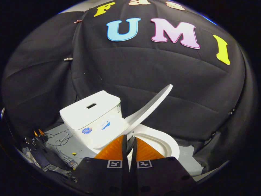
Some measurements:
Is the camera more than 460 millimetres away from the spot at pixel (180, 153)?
yes
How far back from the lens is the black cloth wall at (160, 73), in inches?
The depth is 23.6 inches.
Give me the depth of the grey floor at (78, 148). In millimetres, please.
Approximately 723 millimetres.
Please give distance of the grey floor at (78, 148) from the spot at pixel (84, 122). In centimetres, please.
Around 75.1 centimetres, point to point.
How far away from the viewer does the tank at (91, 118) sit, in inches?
Close to 15.4 inches.
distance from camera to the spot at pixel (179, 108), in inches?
Estimated at 24.8 inches.
